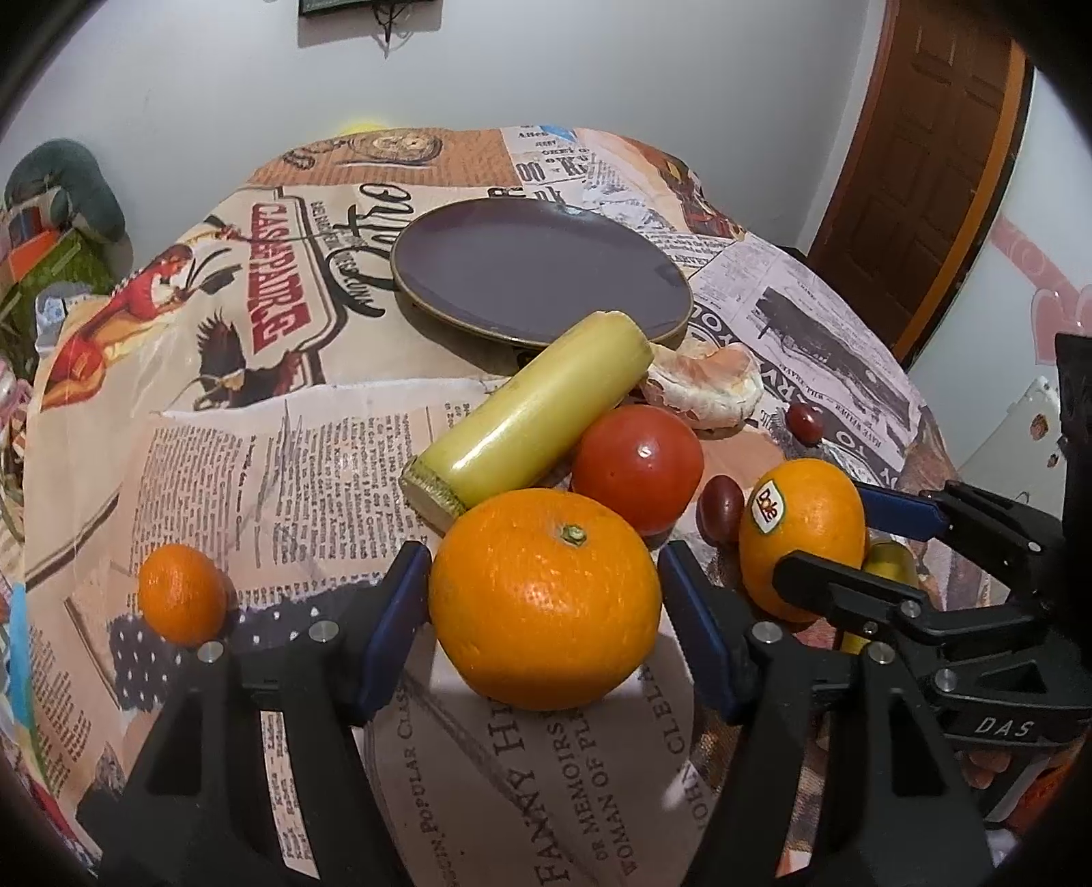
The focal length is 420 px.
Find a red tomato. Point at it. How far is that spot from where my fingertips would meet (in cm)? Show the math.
Where the fingertips would meet: at (546, 549), depth ~ 13.1 cm
Red tomato: at (639, 464), depth ~ 13.7 cm
Forward = object depth - fingertip depth = 13.7 - 13.1 = 0.6 cm
Right of the fingertips ~ 3.1 cm
Down from the fingertips ~ -2.7 cm
Distance = sqrt(forward**2 + right**2 + down**2) = sqrt(0.6**2 + 3.1**2 + (-2.7)**2) = 4.2 cm
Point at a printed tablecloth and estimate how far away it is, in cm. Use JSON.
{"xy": [274, 478], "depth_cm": 14.9}
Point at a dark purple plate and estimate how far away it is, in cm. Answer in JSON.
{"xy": [540, 270], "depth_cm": 26.4}
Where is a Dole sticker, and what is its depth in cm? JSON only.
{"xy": [768, 509], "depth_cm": 13.0}
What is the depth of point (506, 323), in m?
0.215
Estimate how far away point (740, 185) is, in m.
1.456
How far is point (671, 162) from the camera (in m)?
0.534
